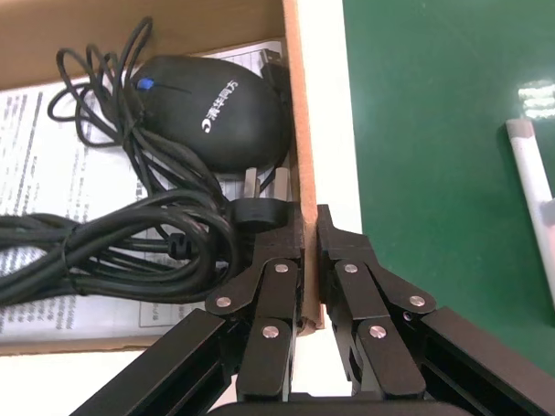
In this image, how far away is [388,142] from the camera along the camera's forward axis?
96.4cm

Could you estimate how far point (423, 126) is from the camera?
97.2 cm

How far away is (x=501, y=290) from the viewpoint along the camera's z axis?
89.0 centimetres

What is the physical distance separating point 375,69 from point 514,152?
0.396 meters

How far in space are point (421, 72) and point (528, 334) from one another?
2.197ft

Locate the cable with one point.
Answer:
(72, 254)

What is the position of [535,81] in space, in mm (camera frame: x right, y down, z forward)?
(657, -322, 996)

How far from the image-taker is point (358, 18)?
1.032m

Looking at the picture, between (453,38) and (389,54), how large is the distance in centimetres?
17.6

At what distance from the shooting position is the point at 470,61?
3.304ft

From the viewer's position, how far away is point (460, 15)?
103.4cm

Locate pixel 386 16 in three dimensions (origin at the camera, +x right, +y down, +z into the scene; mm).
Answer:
(284, -500, 1033)

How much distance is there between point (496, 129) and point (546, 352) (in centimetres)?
53.1

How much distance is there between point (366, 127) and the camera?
3.185 ft

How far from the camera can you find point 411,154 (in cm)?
95.8
